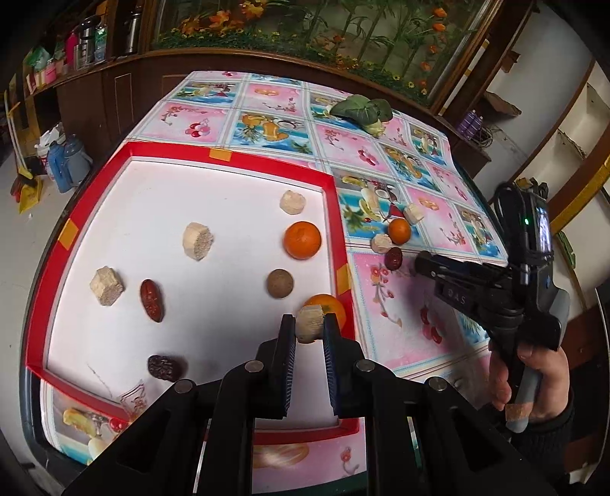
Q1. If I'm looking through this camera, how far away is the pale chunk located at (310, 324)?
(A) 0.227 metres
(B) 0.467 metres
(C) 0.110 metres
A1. (C) 0.110 metres

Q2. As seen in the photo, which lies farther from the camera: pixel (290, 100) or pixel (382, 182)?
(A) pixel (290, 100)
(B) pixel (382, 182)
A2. (A) pixel (290, 100)

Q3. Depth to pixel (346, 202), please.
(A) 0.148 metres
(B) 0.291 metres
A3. (B) 0.291 metres

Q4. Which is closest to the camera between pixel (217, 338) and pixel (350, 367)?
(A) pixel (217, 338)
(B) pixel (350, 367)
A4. (B) pixel (350, 367)

